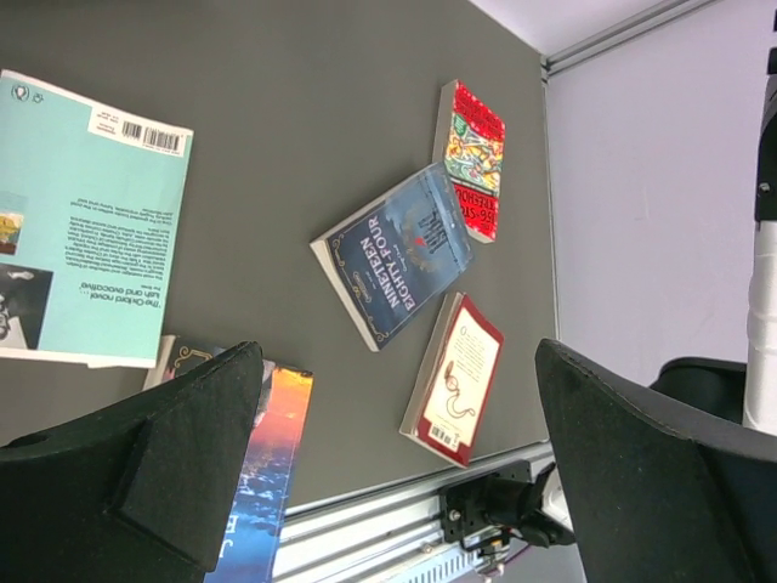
Question: Next: overall length of the maroon book at pixel (x=455, y=377). A rough figure will do. Don't use digits.
Answer: twenty centimetres

Question: If you measured from the camera, would the bright red book at pixel (x=469, y=158) or the blue book at pixel (x=401, y=255) be closer?
Answer: the blue book

